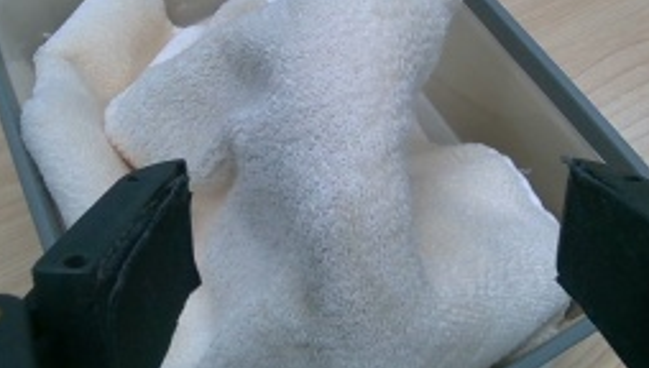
**Question:** Please tell me the depth of the top towel near (328,152) as seen from the camera. No need to be exact.
**Answer:** It's 14 centimetres away.

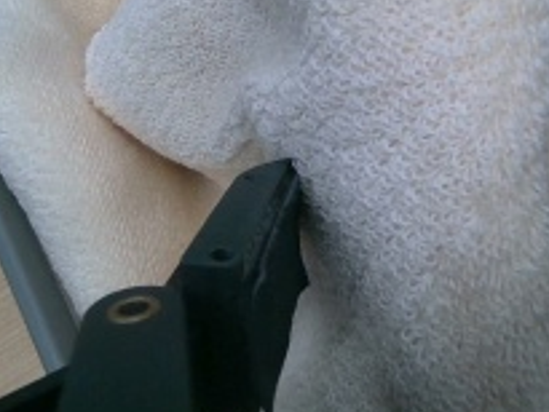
**Question:** Please tell me the depth of the cream terry towel near (421,119) as seen from the camera. No need to be exact.
**Answer:** It's 9 centimetres away.

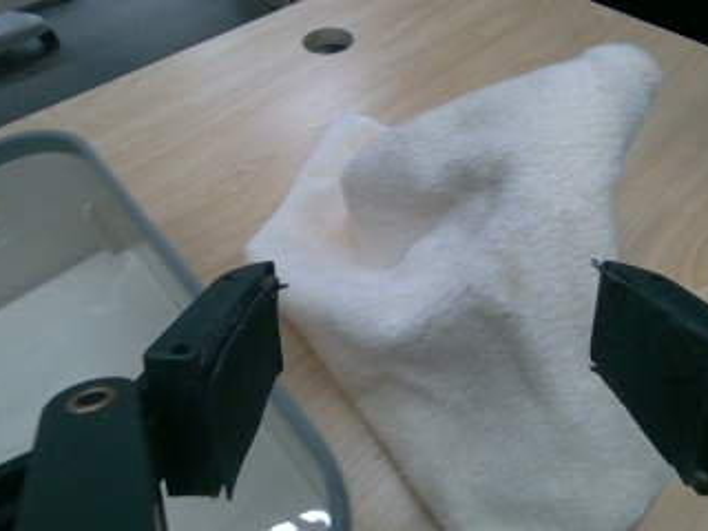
**Question:** Please tell me the depth of the white towel near (481,277) as seen from the camera. No need to be exact.
**Answer:** It's 17 centimetres away.

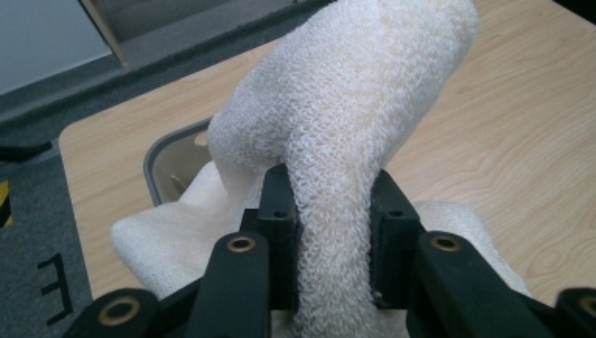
**Question:** Please tell me the depth of the spot at pixel (98,73) as seen from the camera. No need to be exact.
**Answer:** It's 137 centimetres away.

